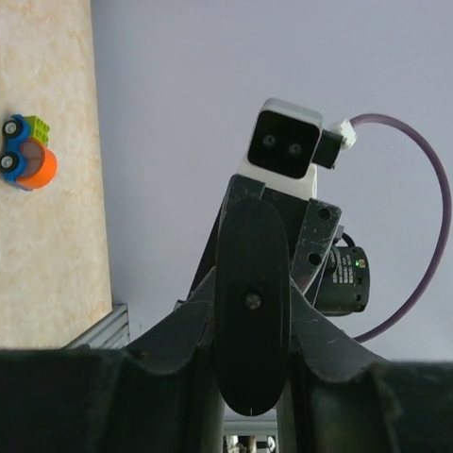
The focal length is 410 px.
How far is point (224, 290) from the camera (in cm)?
8.7
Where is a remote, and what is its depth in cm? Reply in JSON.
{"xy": [250, 302], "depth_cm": 8.7}
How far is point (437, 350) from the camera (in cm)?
92.3
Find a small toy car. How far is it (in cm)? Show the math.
Position in the image: (25, 156)
Edges: (25, 189), (33, 116)
Apparent size = √((33 - 25)² + (189 - 116)²) = 73 px
Physical size ≈ 10.2 cm
Depth = focal length × physical size / apparent size = 410 × 10.2 / 73 = 57.3 cm
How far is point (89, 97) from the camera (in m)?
0.808
